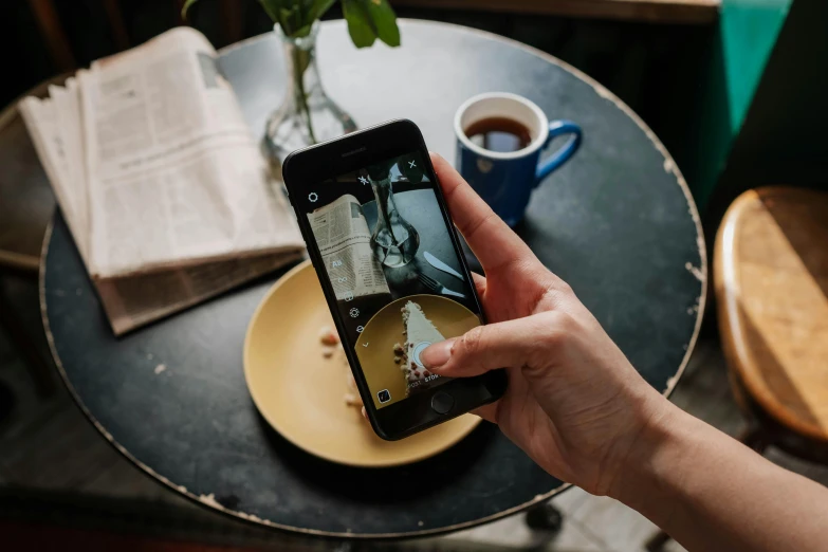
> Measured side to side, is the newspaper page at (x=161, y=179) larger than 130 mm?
yes
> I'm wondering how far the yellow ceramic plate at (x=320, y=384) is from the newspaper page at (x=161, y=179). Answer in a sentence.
The newspaper page at (x=161, y=179) and the yellow ceramic plate at (x=320, y=384) sit about 262 mm from each other.
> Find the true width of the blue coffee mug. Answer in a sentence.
The blue coffee mug measures 97 mm across.
